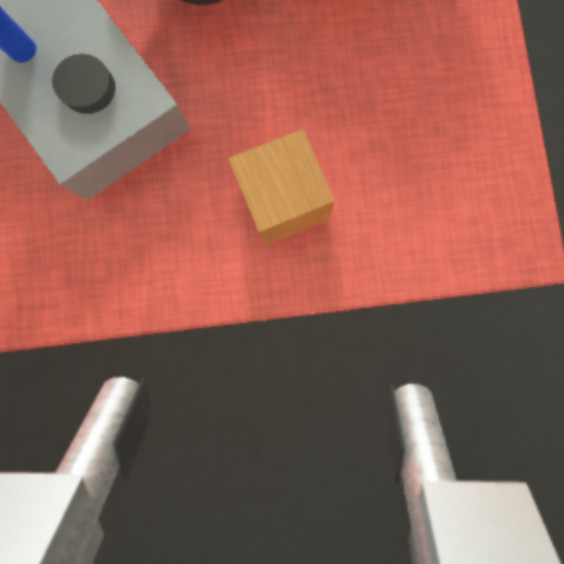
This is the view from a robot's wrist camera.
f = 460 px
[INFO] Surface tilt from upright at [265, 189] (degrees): 90
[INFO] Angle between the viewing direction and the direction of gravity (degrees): 5
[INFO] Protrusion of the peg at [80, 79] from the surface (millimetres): 10
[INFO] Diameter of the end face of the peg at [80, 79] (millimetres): 34
